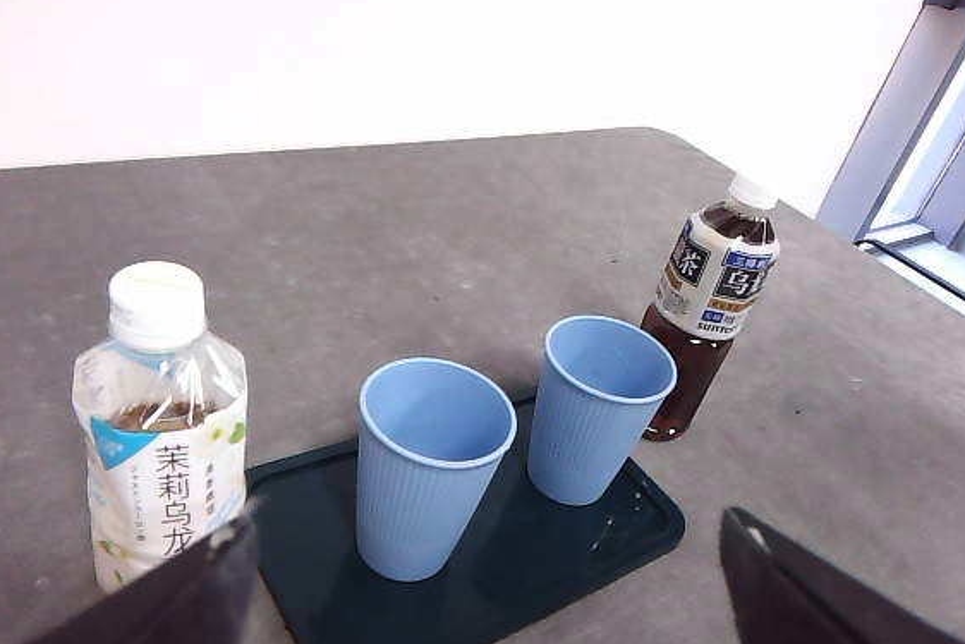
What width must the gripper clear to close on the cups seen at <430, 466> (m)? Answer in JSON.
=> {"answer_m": 0.071}
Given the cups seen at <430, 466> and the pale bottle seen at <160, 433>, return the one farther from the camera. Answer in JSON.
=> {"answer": "cups"}
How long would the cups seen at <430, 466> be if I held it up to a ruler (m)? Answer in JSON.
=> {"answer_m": 0.123}
